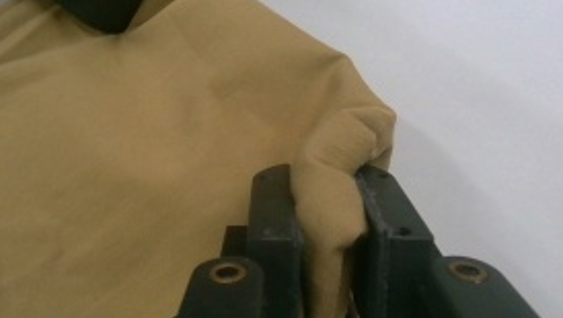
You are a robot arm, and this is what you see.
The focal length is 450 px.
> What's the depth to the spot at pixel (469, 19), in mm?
211 millimeters
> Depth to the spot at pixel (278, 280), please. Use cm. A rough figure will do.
7 centimeters
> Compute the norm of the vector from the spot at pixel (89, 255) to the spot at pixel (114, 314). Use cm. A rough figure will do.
2 centimeters
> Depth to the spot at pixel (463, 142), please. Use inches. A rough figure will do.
7 inches
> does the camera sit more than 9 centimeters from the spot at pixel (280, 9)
Yes
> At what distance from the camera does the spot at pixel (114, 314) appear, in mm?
104 millimeters
